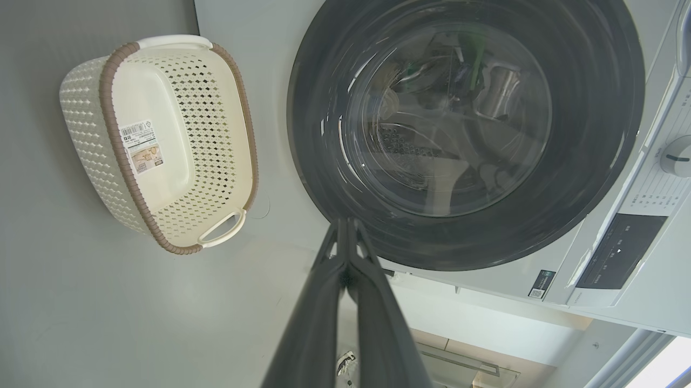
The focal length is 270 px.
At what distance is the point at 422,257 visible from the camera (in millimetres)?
473

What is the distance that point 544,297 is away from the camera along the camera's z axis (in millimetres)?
467

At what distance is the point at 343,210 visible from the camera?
0.489 m

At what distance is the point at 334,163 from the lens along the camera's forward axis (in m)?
0.500

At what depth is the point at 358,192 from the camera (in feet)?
1.677

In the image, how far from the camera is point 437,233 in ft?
1.524

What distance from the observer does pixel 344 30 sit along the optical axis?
14.73 inches
